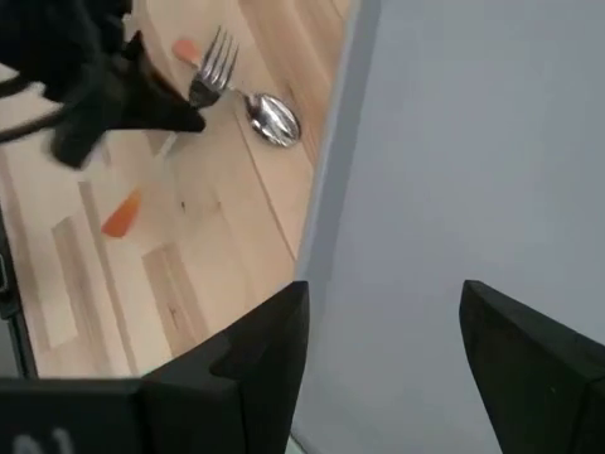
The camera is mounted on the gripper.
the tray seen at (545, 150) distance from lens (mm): 270
